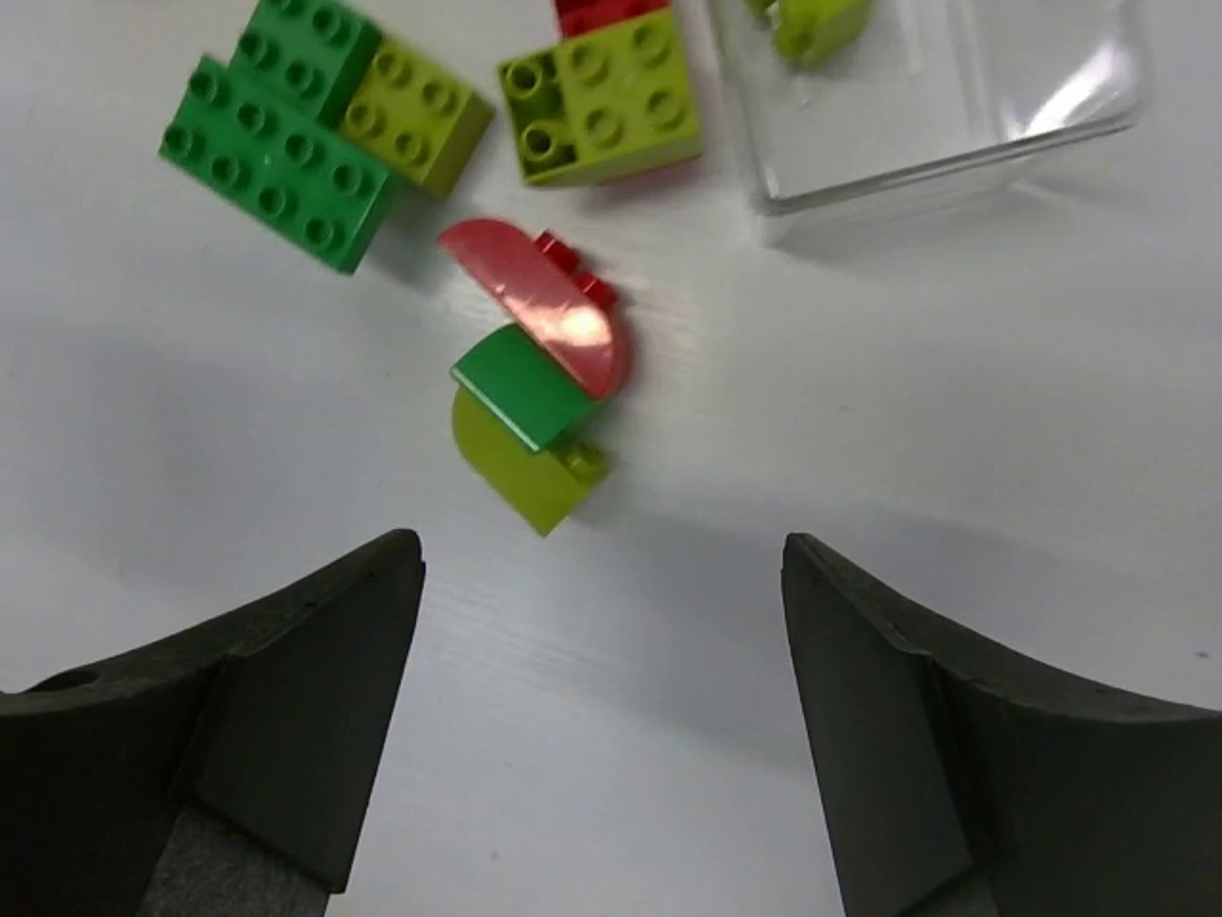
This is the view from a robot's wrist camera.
<question>So in this shot, is the green brick at pixel (316, 190) right or left of the yellow-green brick at pixel (545, 486)?</question>
<answer>left</answer>
<question>Regarding the picture, is the green brick at pixel (316, 190) down or up from the yellow-green brick at pixel (545, 486)?</question>
<answer>up</answer>
<question>Along the camera's axes, how far is it from the yellow-green brick at pixel (545, 486) to the lime brick at pixel (413, 113) in each of left/right, up/down and forward/back? Round it.</question>
<answer>left: 4 centimetres, up: 11 centimetres, forward: 1 centimetre</answer>
<question>Considering the gripper fingers open to 1 centimetre, is the green brick at pixel (316, 190) too wide to fit between them? Reply YES or NO.</question>
<answer>YES</answer>
